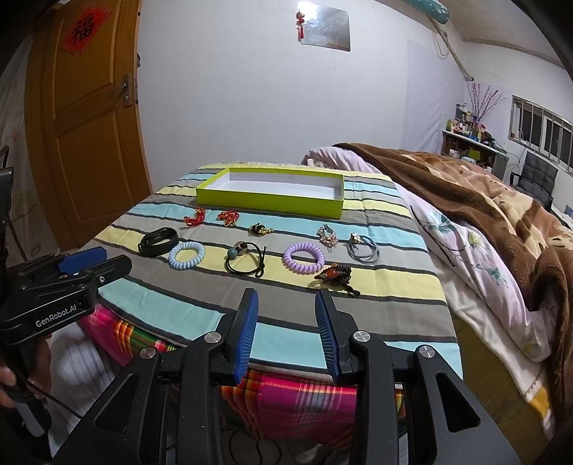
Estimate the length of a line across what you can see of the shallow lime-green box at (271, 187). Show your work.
Actual size ≈ 29.5 cm
Opposite edges: (204, 181), (343, 195)
Size in the image = √((343 - 204)² + (195 - 181)²) = 140 px
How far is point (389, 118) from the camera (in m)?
1.515
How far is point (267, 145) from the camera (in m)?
1.423
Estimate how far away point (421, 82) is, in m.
1.357
